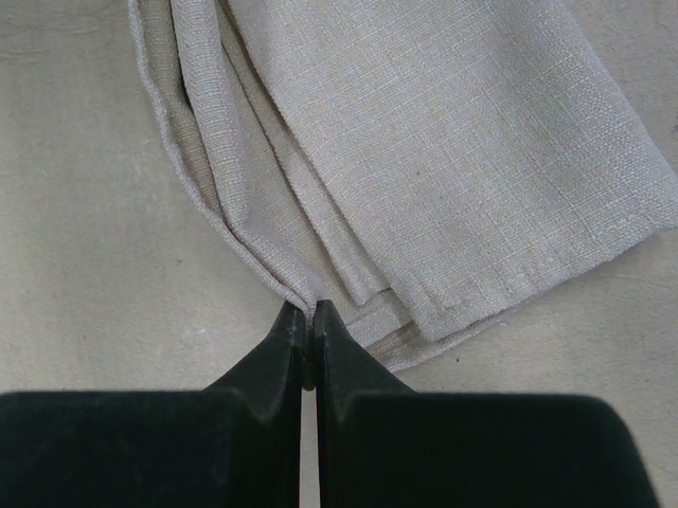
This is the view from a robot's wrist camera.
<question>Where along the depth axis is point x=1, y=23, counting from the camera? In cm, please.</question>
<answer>17.1</answer>
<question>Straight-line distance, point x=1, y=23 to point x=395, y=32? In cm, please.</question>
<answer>15.1</answer>
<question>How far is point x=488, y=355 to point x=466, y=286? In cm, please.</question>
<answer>2.7</answer>
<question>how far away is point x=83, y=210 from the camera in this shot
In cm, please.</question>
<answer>17.0</answer>
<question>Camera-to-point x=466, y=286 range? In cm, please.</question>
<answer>15.8</answer>
